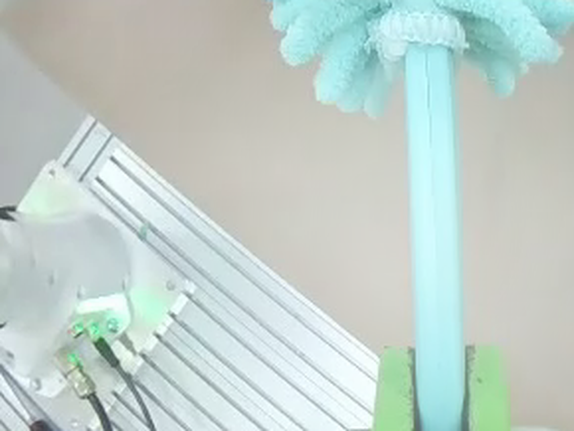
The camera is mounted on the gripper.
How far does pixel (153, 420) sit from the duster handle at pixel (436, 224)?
28.2 in
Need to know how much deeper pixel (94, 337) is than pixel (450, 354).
24.5 in
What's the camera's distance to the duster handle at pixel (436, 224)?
4.9 in
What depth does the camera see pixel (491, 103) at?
22.5 in
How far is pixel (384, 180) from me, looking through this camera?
23.2 in
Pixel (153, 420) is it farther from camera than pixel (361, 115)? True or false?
true
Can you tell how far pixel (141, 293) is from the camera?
30.8 in
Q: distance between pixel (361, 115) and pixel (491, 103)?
4.4 in
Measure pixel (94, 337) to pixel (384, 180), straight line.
14.5 in
